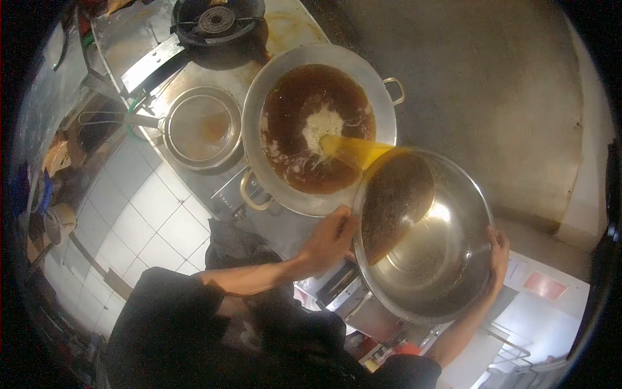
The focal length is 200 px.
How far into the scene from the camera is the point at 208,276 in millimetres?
259

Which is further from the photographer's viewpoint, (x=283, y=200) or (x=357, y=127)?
(x=357, y=127)

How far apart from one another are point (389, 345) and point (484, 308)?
1924mm

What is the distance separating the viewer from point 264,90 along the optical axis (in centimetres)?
43.3

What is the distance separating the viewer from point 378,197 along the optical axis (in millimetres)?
377

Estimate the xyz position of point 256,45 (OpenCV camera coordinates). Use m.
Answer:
(-0.213, -0.512, 0.550)

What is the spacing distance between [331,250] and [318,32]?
816 mm

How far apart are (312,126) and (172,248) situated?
48.65 inches

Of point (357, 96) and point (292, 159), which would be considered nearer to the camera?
point (292, 159)

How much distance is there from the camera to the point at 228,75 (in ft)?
1.834

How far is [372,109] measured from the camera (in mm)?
601

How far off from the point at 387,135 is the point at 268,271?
1.831 feet

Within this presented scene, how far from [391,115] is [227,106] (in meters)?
0.534

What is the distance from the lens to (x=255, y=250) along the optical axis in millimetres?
508

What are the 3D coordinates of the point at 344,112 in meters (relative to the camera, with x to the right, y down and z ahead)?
(0.085, -0.229, 0.561)

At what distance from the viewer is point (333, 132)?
0.555m

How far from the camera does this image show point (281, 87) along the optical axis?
45.2 cm

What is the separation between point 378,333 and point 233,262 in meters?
1.879

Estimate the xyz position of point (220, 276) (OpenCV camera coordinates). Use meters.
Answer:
(-0.148, 0.134, 0.263)

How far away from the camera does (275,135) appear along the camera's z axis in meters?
0.479
